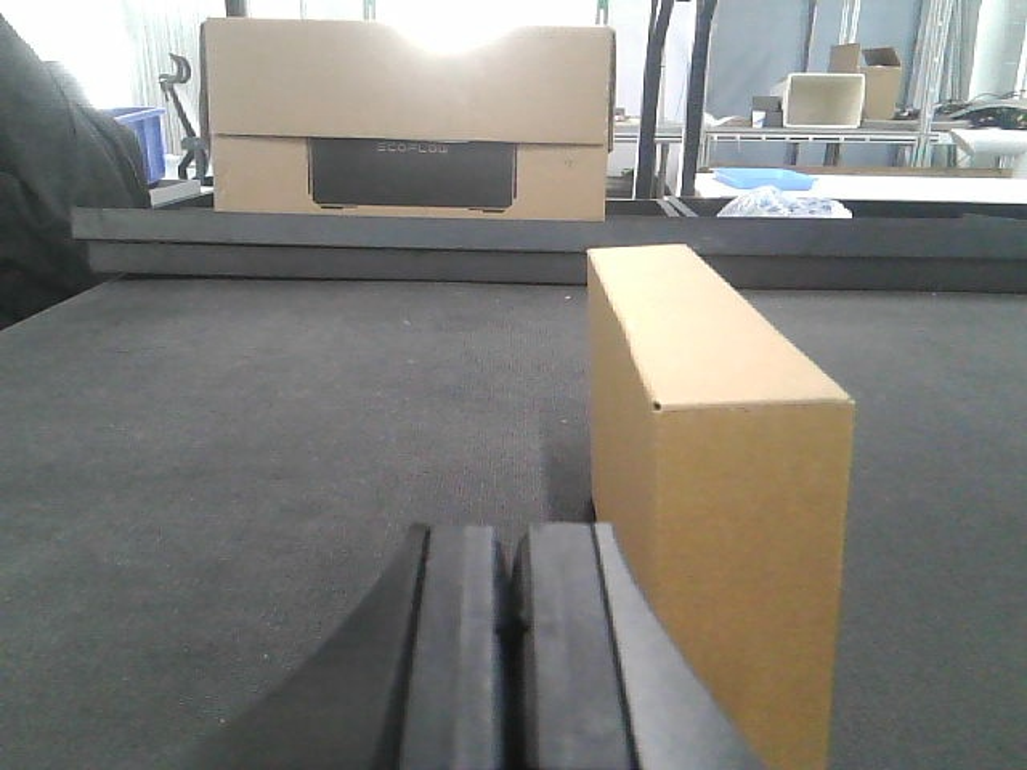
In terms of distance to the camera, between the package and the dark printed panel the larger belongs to the dark printed panel.
